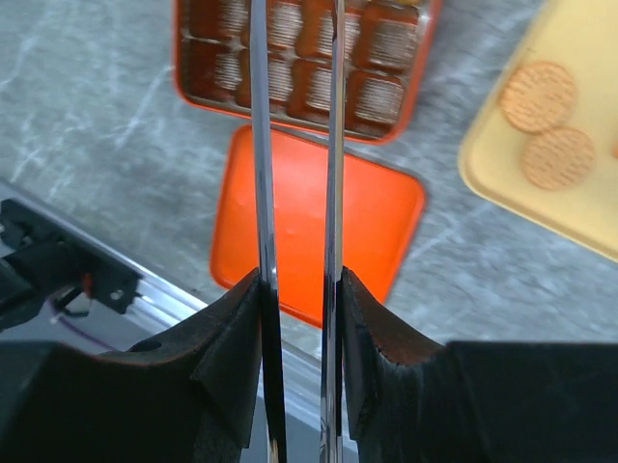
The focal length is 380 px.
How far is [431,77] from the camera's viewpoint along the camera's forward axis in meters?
0.297

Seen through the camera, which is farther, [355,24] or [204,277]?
[204,277]

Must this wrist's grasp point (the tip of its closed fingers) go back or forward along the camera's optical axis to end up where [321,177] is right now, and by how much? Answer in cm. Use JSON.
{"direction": "forward", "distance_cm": 20.1}

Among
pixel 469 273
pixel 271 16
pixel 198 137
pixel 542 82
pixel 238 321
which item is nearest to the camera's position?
pixel 238 321

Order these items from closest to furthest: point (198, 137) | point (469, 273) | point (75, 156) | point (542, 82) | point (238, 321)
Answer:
point (238, 321) < point (542, 82) < point (469, 273) < point (198, 137) < point (75, 156)

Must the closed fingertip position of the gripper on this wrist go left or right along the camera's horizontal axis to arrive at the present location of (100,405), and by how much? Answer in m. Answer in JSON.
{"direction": "left", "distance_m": 0.020}

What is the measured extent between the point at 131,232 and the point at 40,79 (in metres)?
0.185

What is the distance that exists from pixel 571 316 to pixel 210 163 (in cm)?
36.7

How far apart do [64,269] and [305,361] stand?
30.4 centimetres

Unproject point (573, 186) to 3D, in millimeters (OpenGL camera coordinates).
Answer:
(202, 34, -295)

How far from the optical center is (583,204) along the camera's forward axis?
0.298m

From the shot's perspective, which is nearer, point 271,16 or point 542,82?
point 542,82

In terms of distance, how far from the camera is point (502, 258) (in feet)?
1.096

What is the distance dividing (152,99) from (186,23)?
0.112m

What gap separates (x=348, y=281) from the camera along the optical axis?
0.126 meters

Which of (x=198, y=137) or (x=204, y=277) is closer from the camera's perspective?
(x=198, y=137)

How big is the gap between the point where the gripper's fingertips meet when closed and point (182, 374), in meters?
0.089

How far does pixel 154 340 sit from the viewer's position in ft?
0.260

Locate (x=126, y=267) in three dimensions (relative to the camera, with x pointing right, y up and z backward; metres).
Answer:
(-0.230, -0.046, -0.459)

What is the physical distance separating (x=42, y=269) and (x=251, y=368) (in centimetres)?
41.3

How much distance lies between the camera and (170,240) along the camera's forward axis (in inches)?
16.90

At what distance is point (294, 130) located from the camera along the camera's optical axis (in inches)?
13.43

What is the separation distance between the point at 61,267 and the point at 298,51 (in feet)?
1.204

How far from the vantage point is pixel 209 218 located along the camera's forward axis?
0.404 metres

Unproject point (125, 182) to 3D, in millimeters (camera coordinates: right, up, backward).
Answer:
(-211, 52, -417)

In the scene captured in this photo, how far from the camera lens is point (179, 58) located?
290 mm

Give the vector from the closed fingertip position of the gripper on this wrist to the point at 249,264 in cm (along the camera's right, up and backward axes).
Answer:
(-6.6, -1.9, -26.1)
